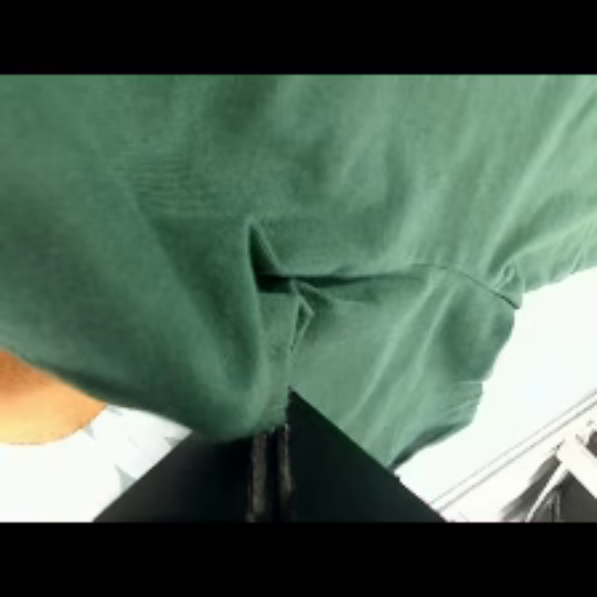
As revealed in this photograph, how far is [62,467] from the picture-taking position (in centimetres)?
16.8

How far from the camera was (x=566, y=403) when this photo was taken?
510 mm

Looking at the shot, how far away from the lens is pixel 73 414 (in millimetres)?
158

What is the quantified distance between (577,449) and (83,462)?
494 mm

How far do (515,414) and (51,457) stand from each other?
346mm

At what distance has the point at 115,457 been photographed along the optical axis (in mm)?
180

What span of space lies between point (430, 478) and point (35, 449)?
0.941 ft

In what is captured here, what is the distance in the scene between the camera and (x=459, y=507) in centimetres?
47.9

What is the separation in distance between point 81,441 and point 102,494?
1.05 inches

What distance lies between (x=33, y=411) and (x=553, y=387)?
0.399m

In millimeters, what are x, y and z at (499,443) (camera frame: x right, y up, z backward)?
(156, -95, -449)

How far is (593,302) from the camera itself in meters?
0.398

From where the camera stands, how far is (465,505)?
48.2 cm

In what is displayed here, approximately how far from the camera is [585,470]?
0.544 metres

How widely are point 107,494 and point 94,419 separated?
33mm

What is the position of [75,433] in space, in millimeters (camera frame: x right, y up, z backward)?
(-52, -32, -164)

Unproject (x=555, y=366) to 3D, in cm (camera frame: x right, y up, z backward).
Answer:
(18.6, -3.9, -42.9)

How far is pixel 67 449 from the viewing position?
165 millimetres
